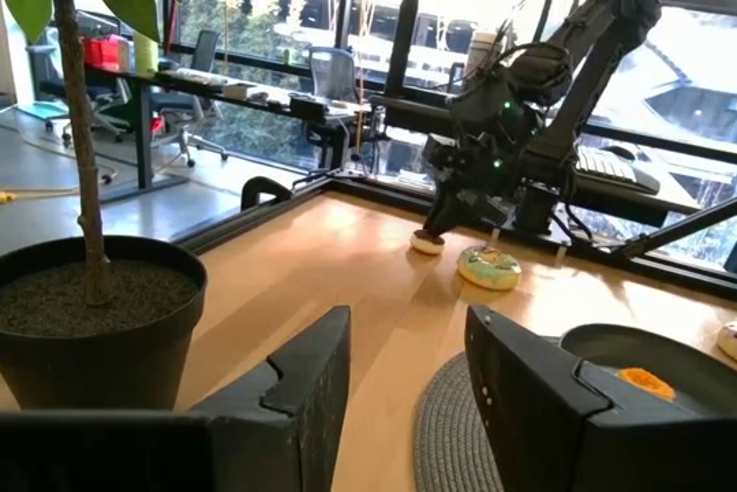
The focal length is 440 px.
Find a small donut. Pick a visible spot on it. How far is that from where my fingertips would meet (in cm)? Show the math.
Where the fingertips would meet: at (412, 328), depth ≈ 11.0 cm
Small donut: at (490, 267), depth ≈ 55.7 cm
Forward = object depth - fingertip depth = 55.7 - 11.0 = 44.7 cm
Right of the fingertips ≈ 14.0 cm
Down from the fingertips ≈ 0.2 cm
Distance = √(forward² + right² + down²) = √(44.7² + 14.0² + 0.2²) = 46.8 cm
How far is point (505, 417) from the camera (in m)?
0.083
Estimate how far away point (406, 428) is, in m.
0.319
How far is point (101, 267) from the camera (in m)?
0.248
